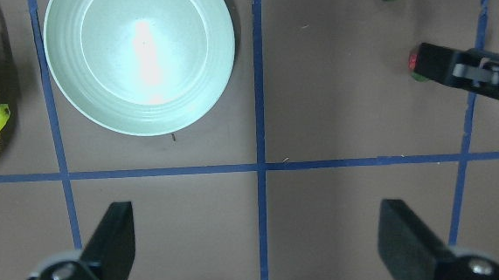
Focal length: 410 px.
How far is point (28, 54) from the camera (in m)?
0.450
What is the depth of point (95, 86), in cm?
44.9
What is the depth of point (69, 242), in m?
0.526
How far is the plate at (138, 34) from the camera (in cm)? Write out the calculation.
Physical size ≈ 19.6 cm
Opposite edges: (44, 40), (233, 40)
Apparent size = 233 − 44 = 189 px
Distance from the camera = focal length × physical size / apparent size = 410 × 19.6 / 189 = 42.5 cm
